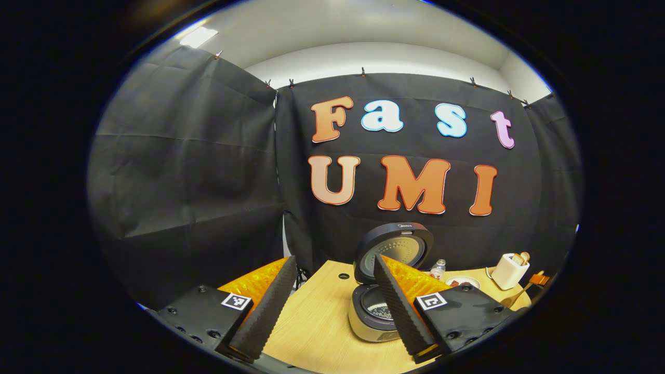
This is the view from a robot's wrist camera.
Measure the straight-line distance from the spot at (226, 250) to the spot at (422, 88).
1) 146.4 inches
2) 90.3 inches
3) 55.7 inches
3
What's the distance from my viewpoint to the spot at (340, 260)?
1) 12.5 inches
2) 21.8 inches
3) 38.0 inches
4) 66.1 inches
3
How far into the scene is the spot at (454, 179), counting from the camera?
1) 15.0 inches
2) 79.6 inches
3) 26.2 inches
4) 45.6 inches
3
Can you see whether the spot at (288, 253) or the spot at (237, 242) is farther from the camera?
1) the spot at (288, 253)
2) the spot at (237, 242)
1
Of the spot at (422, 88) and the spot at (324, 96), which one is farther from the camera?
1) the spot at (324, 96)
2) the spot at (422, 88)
1
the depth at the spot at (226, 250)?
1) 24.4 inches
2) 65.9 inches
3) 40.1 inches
1
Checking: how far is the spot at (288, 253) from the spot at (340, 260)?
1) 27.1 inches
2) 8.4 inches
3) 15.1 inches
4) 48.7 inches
3
